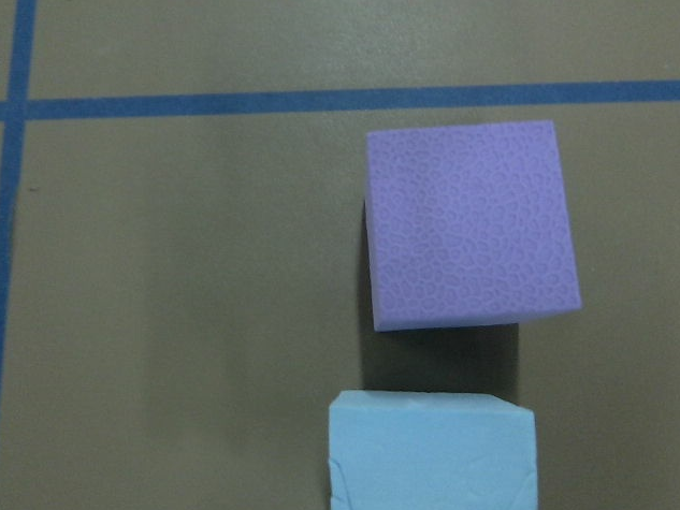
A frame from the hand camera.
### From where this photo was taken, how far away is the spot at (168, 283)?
Approximately 21.0cm.

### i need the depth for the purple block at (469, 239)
Approximately 15.0cm.

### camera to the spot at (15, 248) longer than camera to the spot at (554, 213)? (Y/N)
Y.

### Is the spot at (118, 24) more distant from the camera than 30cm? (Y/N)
N.

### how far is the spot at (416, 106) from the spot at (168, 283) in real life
Approximately 13.3cm.

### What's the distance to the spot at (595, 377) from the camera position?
Approximately 20.0cm.

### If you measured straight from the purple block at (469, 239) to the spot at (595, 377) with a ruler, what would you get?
Approximately 9.7cm.

